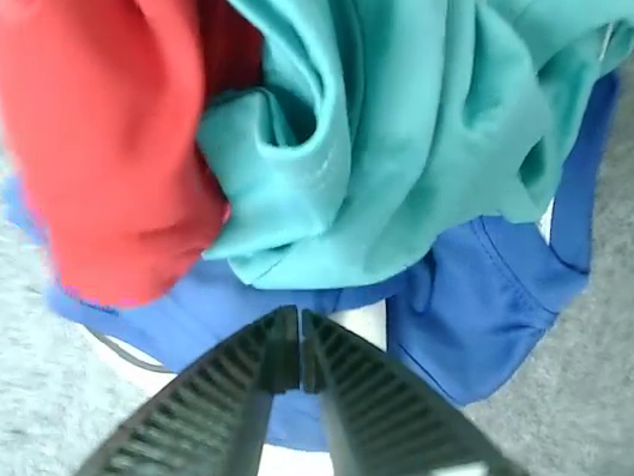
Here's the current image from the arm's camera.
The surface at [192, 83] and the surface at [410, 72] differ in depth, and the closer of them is the surface at [192, 83].
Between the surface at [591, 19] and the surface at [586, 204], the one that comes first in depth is the surface at [591, 19].
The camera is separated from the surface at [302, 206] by 15.1 cm.
